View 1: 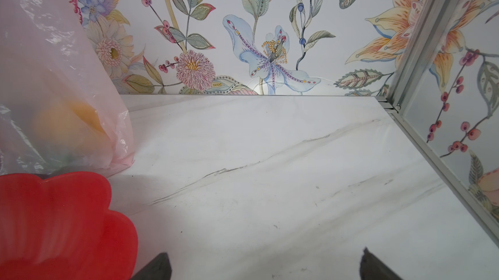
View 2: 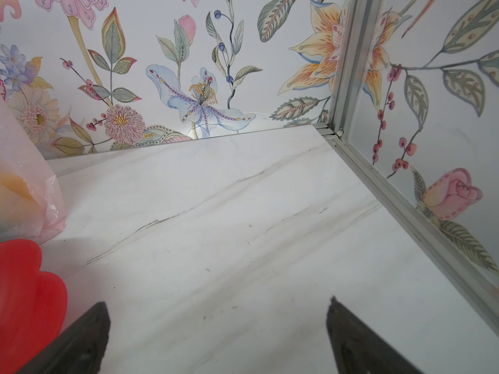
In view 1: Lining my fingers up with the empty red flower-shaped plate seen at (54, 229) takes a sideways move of 20.2 centimetres to the left.
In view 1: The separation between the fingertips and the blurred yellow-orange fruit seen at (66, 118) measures 30.5 centimetres.
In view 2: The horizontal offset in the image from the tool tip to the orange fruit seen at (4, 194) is 27.7 centimetres to the left.
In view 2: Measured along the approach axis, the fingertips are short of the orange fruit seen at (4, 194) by 18.9 centimetres.
